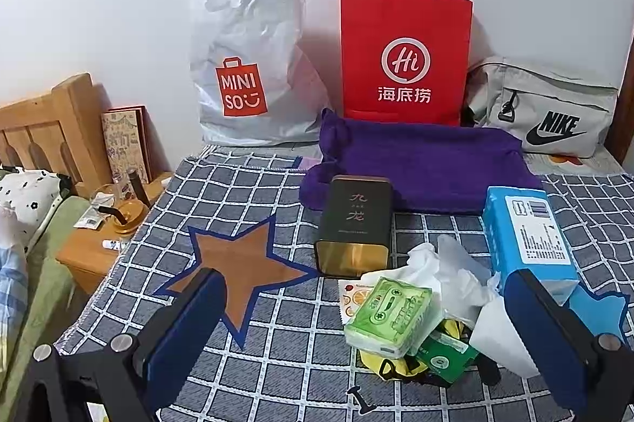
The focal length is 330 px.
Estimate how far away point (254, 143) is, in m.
0.587
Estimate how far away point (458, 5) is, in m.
0.495
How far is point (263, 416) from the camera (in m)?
0.226
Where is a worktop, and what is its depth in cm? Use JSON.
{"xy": [318, 412], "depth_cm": 23.8}
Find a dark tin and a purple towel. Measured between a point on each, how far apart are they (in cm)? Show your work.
Dark tin: at (354, 226), depth ≈ 35.1 cm
Purple towel: at (420, 169), depth ≈ 54.9 cm
Gap across the image ≈ 12.2 cm
Depth gap = 54.9 - 35.1 = 19.8 cm
Straight-line distance = sqrt(gap across the image^2 + depth gap^2) = sqrt(12.2^2 + 19.8^2) = 23.3 cm
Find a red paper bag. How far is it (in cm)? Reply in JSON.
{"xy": [407, 56], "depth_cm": 55.0}
